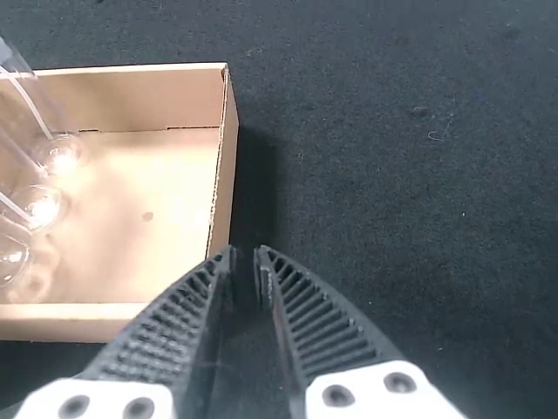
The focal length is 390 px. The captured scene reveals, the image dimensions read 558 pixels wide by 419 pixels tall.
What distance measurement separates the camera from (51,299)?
21.8cm

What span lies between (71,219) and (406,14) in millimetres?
287

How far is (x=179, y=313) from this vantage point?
0.10 metres

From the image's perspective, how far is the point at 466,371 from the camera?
0.602 ft

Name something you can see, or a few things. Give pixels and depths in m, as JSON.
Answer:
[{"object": "table", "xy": [393, 132], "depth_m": 0.256}, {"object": "cardboard box", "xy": [222, 157], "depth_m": 0.196}]

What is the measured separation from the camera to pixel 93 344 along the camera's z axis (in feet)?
0.67

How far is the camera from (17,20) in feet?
1.20

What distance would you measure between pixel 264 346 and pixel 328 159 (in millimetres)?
119

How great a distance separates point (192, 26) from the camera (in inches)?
13.12

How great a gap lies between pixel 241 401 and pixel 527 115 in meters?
0.24

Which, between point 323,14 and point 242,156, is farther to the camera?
point 323,14

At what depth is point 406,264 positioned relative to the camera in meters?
0.21

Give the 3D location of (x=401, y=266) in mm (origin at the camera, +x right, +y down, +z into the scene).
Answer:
(67, 33, 210)

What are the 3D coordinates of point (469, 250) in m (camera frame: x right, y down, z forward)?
(0.104, 0.025, 0.211)

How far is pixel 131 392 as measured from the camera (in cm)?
7.6

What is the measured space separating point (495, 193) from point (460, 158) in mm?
29

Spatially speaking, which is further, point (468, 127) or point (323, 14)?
point (323, 14)
